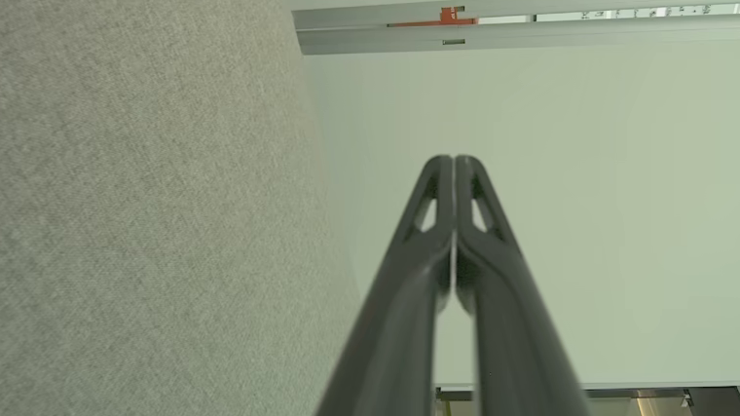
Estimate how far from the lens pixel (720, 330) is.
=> 1.051 meters
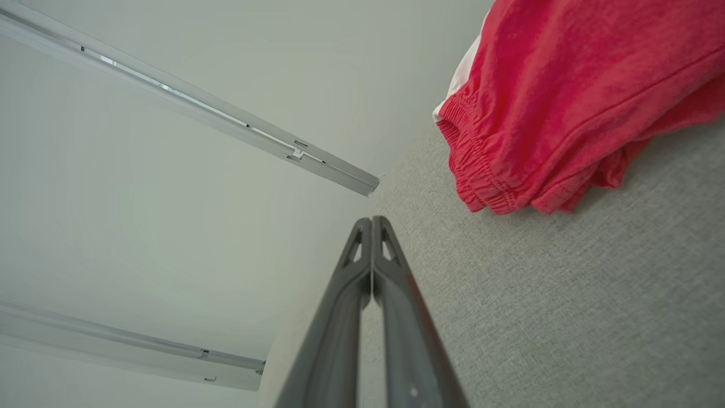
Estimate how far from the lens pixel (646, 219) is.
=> 0.131 meters
